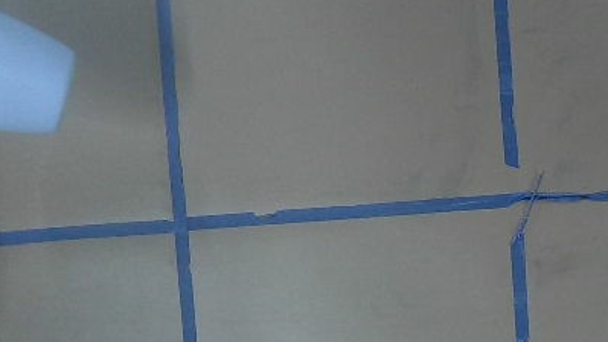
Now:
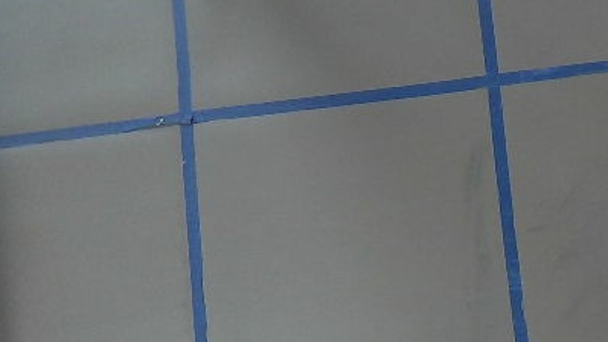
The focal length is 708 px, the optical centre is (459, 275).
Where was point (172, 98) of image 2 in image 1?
out of view
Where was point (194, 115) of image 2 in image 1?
out of view
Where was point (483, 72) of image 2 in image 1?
out of view
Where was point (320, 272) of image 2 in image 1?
[301, 68]
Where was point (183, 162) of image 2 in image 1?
out of view
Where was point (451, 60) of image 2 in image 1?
out of view
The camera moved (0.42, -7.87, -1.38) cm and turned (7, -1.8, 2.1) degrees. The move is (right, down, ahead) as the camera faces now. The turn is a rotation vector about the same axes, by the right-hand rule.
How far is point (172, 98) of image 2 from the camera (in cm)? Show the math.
Same point in image 1: out of view, so can't triangulate
Depth ≈ 55.6 cm
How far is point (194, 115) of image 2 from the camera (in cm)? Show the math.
Same point in image 1: out of view, so can't triangulate
Depth ≈ 55.4 cm
